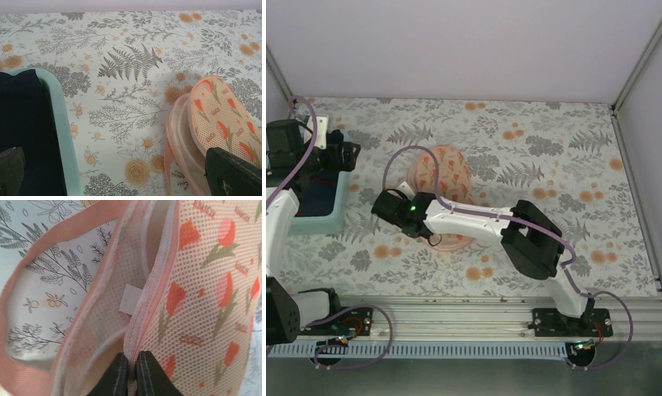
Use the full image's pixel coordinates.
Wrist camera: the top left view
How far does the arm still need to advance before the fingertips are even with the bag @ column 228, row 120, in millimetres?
202 mm
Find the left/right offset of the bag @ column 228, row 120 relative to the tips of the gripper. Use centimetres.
right: 20 cm
